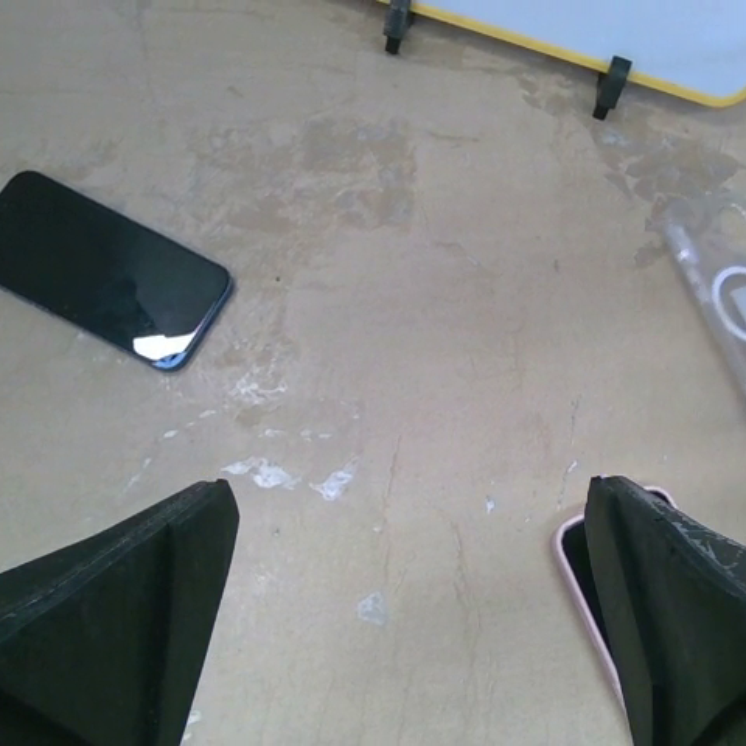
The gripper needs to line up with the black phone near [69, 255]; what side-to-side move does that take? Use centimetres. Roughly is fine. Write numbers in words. twenty-one centimetres left
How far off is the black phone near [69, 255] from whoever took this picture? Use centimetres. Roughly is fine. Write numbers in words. thirty-eight centimetres
